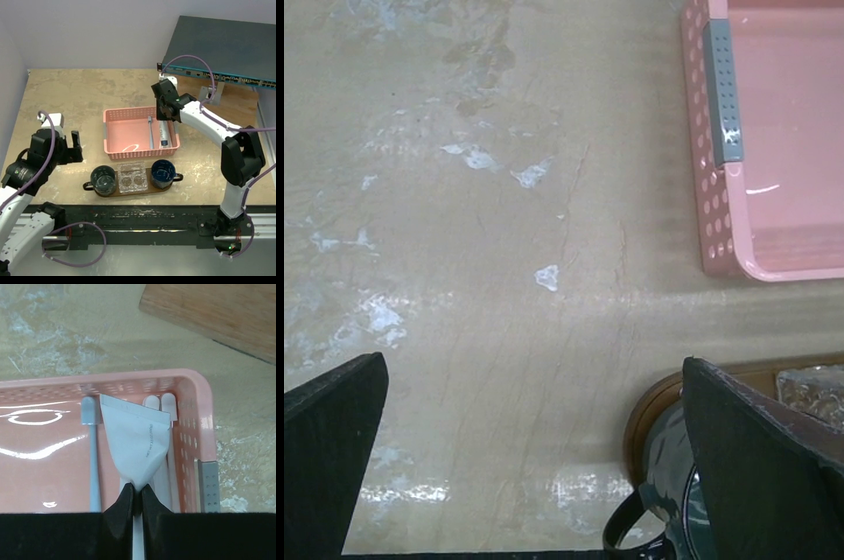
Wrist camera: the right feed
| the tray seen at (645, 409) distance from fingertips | 18.6 centimeters |
